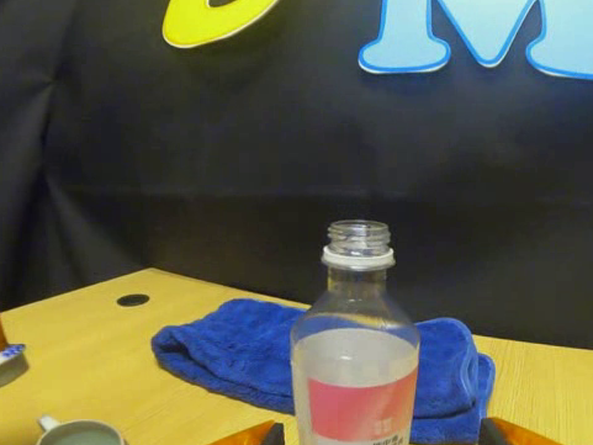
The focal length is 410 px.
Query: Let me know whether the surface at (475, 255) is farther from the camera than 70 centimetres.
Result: No
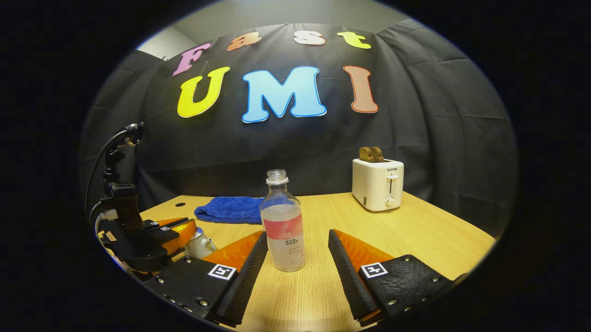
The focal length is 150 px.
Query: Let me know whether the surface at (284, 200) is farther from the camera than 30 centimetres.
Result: No
